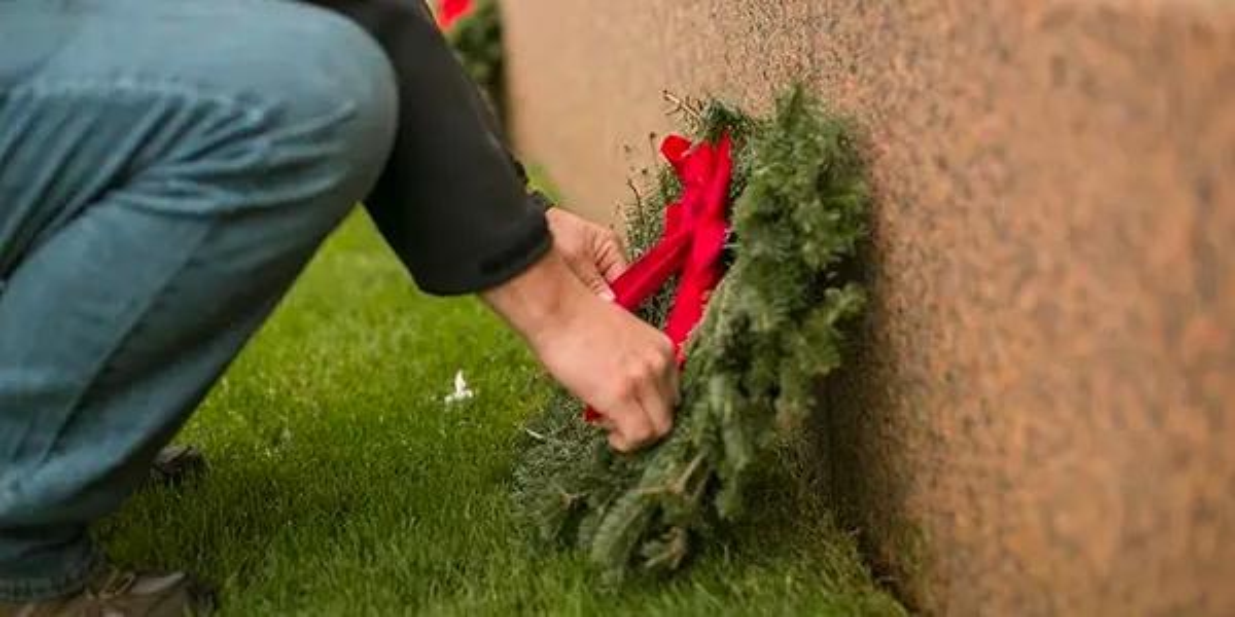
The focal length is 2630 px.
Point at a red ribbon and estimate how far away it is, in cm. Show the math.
Location: (684, 241)
Endpoints: (600, 418), (723, 136)
Span in pixels = sqrt((723 - 600)^2 + (418 - 136)^2) = 308 px
True span ≈ 25.0 cm
Distance = focal length * true span / span in pixels = 2630 * 25.0 / 308 = 213.5 cm
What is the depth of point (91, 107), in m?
1.866
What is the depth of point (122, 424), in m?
1.932
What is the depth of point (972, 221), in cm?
183.6
